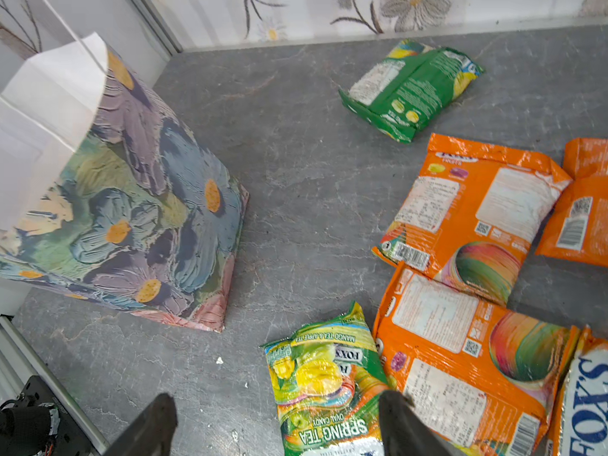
Operator: If I jog the gripper right, will it be heading away from the green packet at <405, 89>? Yes or no?
Robot: No
Operator: are your jaws right of the orange-yellow packet at <477, 360>? Yes or no?
Robot: No
Operator: Which way, closer to the camera or farther from it, must the green packet at <405, 89> be carried to arrive at the orange-yellow packet at <477, 360>?
Robot: Closer
